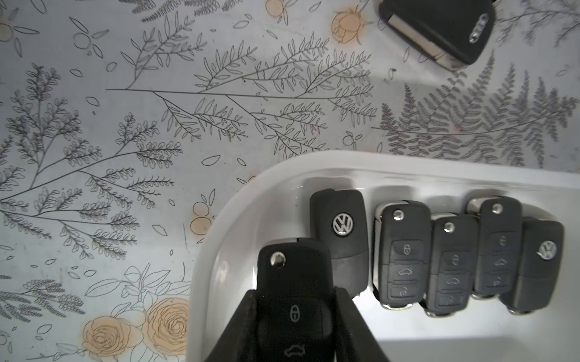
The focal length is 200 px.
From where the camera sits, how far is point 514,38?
0.465ft

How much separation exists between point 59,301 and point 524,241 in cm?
30.1

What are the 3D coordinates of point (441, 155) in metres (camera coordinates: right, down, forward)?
(0.105, -0.018, 0.144)

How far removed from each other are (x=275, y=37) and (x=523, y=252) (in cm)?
21.1

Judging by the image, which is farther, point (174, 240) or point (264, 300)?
point (174, 240)

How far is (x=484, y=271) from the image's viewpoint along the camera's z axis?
136 mm

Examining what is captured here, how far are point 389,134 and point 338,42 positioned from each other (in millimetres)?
64

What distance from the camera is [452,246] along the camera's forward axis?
0.131 meters

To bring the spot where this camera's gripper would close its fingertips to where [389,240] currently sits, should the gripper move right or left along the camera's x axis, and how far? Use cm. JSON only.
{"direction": "right", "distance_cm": 5.8}

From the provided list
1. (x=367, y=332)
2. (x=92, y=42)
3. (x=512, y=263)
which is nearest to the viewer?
(x=367, y=332)

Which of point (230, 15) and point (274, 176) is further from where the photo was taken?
point (230, 15)

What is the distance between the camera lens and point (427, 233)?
0.418 feet

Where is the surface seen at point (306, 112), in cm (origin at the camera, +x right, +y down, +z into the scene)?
(0.8, -4.2, 13.0)

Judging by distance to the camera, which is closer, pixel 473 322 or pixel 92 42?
pixel 92 42

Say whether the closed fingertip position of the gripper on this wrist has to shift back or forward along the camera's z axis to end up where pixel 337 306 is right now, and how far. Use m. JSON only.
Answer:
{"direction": "back", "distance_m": 0.019}

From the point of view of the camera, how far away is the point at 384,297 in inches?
5.13

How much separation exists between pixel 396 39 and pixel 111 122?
0.589ft

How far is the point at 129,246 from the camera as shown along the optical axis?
0.410 feet

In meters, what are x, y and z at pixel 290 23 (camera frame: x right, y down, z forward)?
(-0.002, -0.090, 0.123)

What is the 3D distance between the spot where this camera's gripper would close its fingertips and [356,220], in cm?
5.4

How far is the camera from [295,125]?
0.426 feet

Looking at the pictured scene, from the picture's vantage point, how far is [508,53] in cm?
14.2

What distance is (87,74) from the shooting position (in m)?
0.113

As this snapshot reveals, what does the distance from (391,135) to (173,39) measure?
0.145 meters

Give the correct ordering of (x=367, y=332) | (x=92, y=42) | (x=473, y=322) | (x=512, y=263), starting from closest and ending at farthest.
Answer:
(x=367, y=332) → (x=92, y=42) → (x=512, y=263) → (x=473, y=322)

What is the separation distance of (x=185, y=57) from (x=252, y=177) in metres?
0.075

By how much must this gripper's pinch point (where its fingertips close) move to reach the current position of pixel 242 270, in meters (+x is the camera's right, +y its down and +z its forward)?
(-0.033, 0.002, 0.036)
